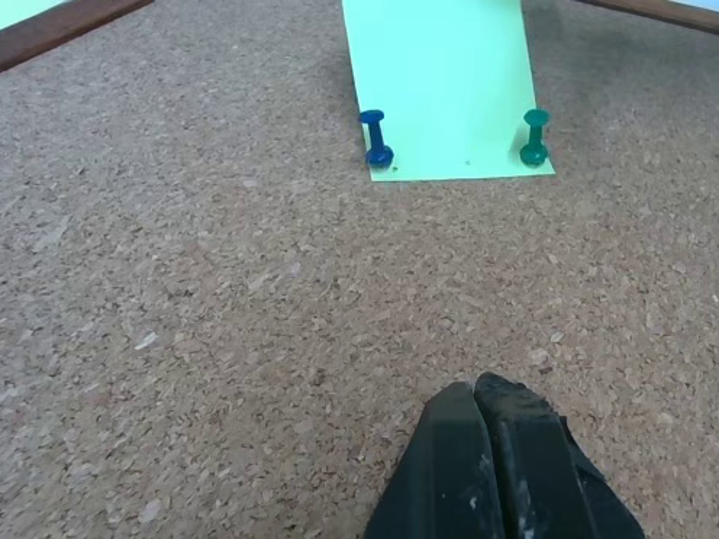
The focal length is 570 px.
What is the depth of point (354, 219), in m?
0.14
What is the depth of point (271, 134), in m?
0.16
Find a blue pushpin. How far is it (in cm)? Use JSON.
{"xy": [377, 138], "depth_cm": 15.1}
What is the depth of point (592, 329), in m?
0.12
